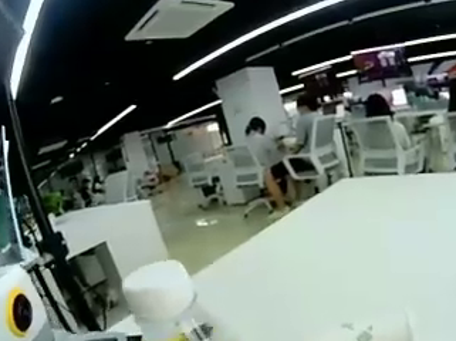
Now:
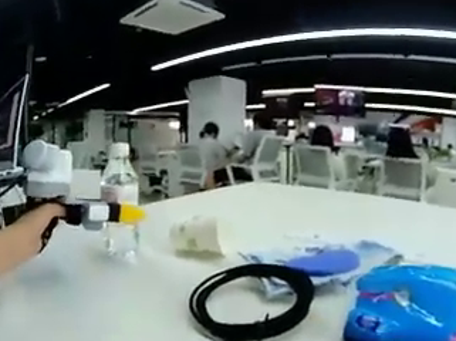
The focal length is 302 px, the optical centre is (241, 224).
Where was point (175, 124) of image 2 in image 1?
[213, 126]
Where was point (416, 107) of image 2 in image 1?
[451, 52]
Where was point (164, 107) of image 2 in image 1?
[198, 112]
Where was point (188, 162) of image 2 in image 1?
[240, 164]
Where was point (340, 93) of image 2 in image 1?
[379, 54]
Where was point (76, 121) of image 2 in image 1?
[113, 148]
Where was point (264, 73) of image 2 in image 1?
[288, 54]
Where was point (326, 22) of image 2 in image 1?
out of view
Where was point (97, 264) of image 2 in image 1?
out of view
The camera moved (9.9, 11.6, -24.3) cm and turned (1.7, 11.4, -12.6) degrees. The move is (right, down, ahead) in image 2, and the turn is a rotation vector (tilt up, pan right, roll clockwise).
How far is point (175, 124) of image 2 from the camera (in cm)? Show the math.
Same point in image 1: (213, 126)
Lens distortion: too large to triangulate
Depth: about 506.0 cm
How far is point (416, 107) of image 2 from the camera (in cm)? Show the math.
Same point in image 1: (451, 52)
Lens distortion: too large to triangulate
Depth: about 438.5 cm
